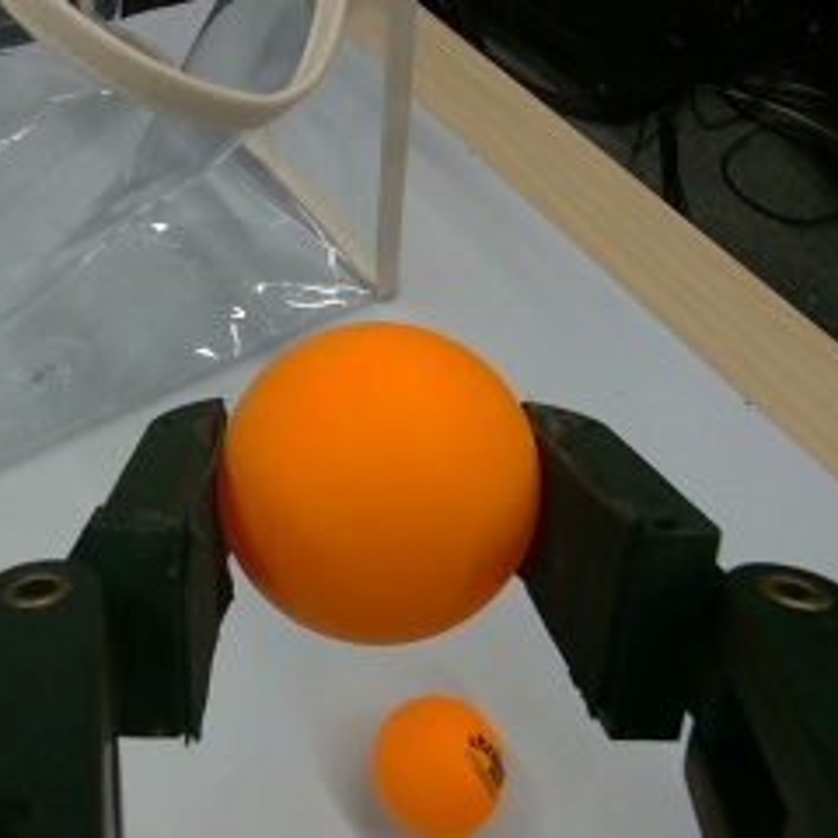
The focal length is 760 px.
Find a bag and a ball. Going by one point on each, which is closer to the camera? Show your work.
Bag: at (40, 214), depth ≈ 37.2 cm
Ball: at (438, 745), depth ≈ 21.6 cm
Depths: 21.6 < 37.2
Closer: ball
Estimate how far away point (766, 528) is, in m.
0.305
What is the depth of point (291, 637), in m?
0.267
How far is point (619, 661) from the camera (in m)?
0.072
